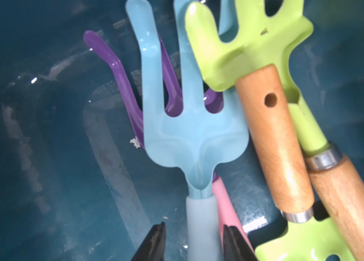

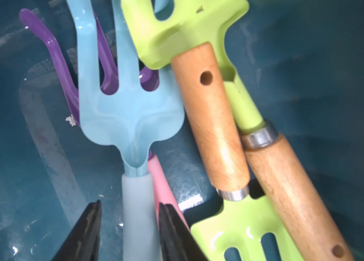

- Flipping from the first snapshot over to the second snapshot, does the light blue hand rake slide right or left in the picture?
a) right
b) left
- b
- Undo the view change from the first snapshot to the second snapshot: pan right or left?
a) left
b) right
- a
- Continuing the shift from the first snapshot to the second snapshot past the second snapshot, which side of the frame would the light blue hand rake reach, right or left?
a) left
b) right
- a
